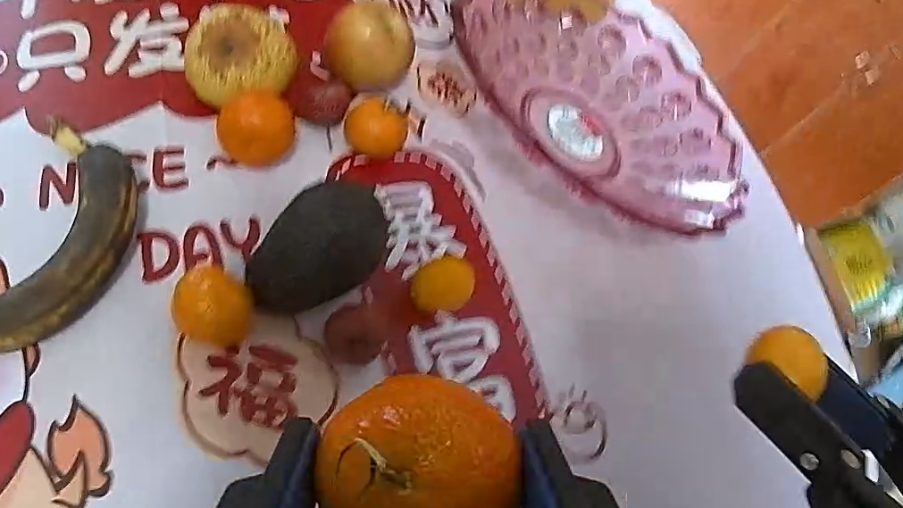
Should I advise someone starting from the tangerine at (x=420, y=462) to search to the right in the image for the banana?
Answer: no
If this photo were rotated a quarter turn clockwise, would the banana end up above or below the dark avocado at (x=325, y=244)?
Answer: above
Using a camera frame where z increases straight out from the lens, is the z value of the tangerine at (x=420, y=462) larger than that of the dark avocado?
Answer: no
